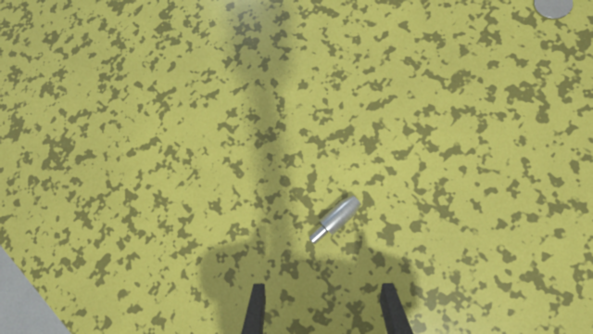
Q1. Compute the depth of the coin at (552,8) in camera coordinates.
A1. About 8.5 inches.

Q2. Is the plug at (336,218) at a shallower depth than the surface at (166,93)? Answer yes or no.
A2. yes

Q3. Find which of the surface at (31,221) and the surface at (495,272) lies farther from the camera.
A3. I'd go with the surface at (31,221).

Q4. Determine whether the surface at (265,68) is positioned at a distance of less than 5 inches from the camera. Answer yes or no.
A4. no

